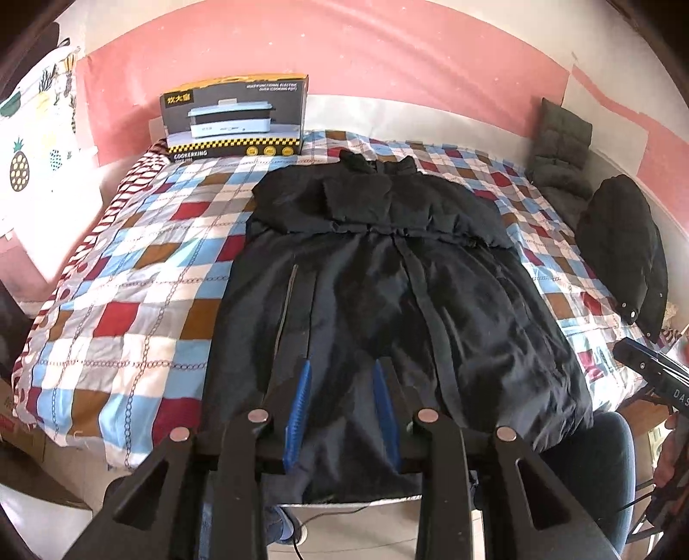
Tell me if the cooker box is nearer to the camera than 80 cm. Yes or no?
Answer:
Yes
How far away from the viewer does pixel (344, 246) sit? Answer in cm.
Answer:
38.3 cm
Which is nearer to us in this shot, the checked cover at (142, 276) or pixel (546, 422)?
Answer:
Pixel (546, 422)
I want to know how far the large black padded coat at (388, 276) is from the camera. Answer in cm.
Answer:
34.2 cm
